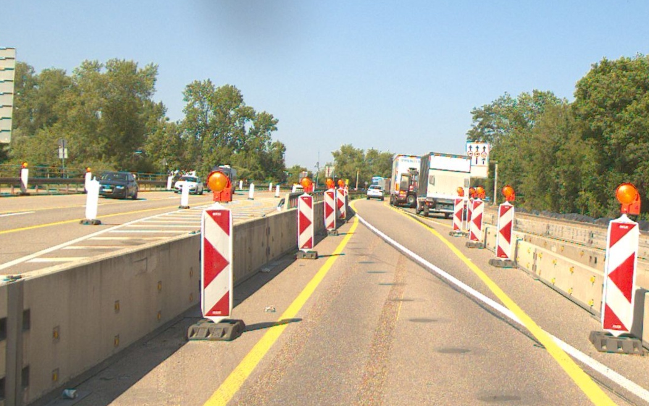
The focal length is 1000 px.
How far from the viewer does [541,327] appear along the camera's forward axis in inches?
411

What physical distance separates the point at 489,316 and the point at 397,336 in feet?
6.28

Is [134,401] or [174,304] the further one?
[174,304]

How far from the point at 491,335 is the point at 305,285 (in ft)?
17.0

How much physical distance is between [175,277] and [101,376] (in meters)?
2.50

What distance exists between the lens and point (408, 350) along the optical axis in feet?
29.4

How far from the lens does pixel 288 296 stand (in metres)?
13.4

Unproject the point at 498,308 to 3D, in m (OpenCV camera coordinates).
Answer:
(2.09, 1.21, 11.89)

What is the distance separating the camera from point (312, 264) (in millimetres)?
18296

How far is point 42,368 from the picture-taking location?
6734mm

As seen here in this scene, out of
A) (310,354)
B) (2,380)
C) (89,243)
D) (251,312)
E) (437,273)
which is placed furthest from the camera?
(89,243)

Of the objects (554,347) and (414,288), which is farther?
(414,288)

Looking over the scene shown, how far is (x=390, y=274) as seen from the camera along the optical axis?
53.8ft

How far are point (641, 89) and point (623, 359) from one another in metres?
60.5

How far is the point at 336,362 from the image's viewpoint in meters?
8.45

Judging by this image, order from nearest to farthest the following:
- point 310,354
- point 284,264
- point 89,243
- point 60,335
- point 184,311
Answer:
1. point 60,335
2. point 310,354
3. point 184,311
4. point 284,264
5. point 89,243

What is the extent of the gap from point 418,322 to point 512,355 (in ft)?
6.80

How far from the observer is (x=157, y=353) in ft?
29.7

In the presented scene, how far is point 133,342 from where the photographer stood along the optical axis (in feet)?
29.5

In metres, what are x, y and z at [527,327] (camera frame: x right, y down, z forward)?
(2.13, 1.25, 10.33)

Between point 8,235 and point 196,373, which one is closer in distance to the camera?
point 196,373

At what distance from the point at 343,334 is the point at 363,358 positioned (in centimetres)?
120

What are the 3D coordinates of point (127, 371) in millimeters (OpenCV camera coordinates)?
(-1580, 1295, 8309)
